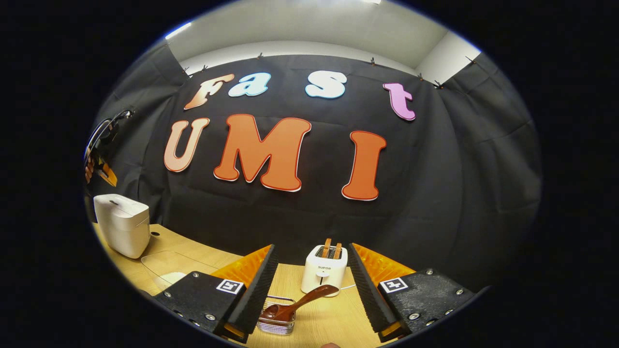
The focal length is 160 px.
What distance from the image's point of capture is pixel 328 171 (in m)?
0.606

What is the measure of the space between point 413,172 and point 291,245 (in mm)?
676

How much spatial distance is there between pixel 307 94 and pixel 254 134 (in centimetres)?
32.9

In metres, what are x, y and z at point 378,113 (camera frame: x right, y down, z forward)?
(0.336, -0.361, 0.652)

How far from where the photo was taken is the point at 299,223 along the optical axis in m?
0.596

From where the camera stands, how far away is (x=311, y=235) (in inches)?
23.56

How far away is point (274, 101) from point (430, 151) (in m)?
0.831

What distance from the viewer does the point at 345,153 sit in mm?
614

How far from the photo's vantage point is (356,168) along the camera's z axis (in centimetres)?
61.0

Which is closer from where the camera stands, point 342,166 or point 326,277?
point 326,277

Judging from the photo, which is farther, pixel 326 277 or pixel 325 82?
pixel 325 82

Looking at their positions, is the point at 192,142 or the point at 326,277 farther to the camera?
the point at 192,142

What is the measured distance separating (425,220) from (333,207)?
0.475 m

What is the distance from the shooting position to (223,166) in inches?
22.50

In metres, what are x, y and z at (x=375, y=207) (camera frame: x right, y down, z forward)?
(0.279, 0.144, 0.612)

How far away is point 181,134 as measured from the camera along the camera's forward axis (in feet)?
1.862

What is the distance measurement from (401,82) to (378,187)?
845 millimetres

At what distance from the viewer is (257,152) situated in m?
0.588

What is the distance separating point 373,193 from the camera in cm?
60.9

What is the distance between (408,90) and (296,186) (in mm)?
995

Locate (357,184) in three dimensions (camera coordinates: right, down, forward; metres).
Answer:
(0.190, 0.030, 0.607)
